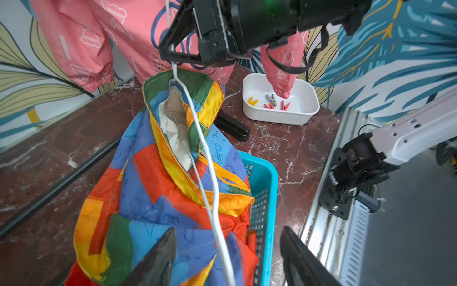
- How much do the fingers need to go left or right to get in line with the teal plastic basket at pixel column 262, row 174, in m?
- 0.07 meters to the right, more or less.
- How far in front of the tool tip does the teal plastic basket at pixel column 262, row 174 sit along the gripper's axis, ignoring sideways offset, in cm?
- Estimated 22 centimeters.
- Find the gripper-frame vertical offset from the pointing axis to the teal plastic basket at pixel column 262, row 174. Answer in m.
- The gripper should go 0.12 meters down.
